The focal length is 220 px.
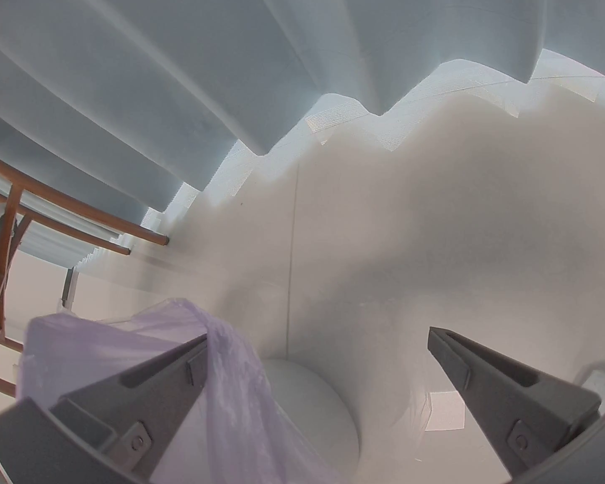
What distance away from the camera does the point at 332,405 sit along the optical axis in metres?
0.197

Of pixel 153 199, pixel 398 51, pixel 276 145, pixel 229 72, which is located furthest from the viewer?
pixel 153 199

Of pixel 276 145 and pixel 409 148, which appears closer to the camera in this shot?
pixel 409 148

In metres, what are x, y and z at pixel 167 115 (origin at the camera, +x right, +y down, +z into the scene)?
(-0.242, -0.215, 0.316)

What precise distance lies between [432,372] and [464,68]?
42.1 cm

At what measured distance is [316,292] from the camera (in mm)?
257

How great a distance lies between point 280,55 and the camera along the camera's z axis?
0.248 m

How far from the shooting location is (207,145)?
391mm

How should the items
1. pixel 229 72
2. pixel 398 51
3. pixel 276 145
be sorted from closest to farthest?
1. pixel 398 51
2. pixel 229 72
3. pixel 276 145

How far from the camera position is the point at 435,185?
21.6cm

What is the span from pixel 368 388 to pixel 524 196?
263mm

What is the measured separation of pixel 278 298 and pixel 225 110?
26.4 centimetres

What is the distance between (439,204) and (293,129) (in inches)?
12.07

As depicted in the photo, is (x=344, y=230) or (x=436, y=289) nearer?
(x=436, y=289)

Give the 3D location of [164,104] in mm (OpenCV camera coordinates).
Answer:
(-245, -229, 301)

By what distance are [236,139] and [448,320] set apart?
0.470 metres

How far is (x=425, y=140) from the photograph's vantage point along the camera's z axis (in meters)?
0.239

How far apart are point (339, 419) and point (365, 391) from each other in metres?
0.042

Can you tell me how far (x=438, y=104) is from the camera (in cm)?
24.3

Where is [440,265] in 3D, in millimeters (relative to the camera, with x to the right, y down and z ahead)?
(137, 25, 190)

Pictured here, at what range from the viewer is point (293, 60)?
10.31 inches

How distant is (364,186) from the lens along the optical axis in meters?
0.268
